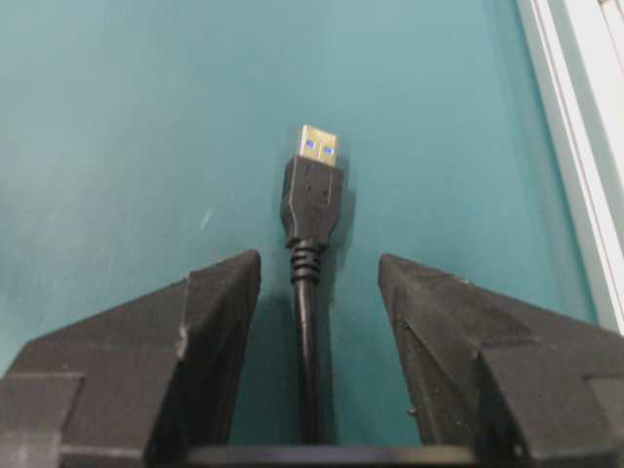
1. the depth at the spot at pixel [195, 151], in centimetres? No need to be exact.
About 18 cm
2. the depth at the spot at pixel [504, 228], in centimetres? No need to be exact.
About 18 cm
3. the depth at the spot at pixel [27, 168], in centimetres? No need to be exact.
About 18 cm
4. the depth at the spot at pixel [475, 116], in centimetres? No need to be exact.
About 21 cm
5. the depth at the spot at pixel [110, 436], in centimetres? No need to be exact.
About 7 cm
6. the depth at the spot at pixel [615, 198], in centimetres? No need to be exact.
About 17 cm
